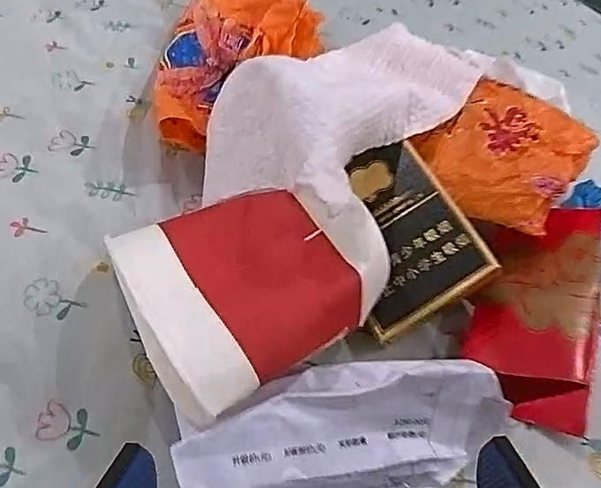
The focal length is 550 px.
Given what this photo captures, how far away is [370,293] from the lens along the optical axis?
18.6cm

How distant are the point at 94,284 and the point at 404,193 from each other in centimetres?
13.2

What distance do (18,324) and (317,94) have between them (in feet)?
0.480

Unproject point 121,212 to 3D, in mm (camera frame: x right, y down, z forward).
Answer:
(-78, -15, 229)

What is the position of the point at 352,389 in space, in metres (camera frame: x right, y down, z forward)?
(0.017, 0.047, 0.172)

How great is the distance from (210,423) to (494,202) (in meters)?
0.145

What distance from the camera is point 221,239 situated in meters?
0.185

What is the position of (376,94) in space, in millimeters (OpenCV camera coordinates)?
(32, -63, 222)

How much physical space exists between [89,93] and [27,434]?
0.180m

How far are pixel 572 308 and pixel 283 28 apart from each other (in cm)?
21.3

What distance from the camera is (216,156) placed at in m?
0.224

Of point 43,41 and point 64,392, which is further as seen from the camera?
point 43,41

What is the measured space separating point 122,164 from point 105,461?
5.34 inches

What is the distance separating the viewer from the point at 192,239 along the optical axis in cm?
18.3

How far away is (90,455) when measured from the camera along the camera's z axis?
170 mm

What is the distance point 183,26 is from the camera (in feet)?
0.963

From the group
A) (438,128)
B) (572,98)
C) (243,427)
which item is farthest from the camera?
(572,98)

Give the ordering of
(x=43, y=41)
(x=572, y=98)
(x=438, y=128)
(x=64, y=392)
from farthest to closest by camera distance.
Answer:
(x=572, y=98) → (x=43, y=41) → (x=438, y=128) → (x=64, y=392)

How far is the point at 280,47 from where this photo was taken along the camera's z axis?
293 mm

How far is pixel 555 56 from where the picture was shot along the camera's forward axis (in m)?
0.393

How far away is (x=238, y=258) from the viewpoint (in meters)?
0.180

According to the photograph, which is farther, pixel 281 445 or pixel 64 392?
pixel 64 392

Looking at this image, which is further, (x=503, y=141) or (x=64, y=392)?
(x=503, y=141)
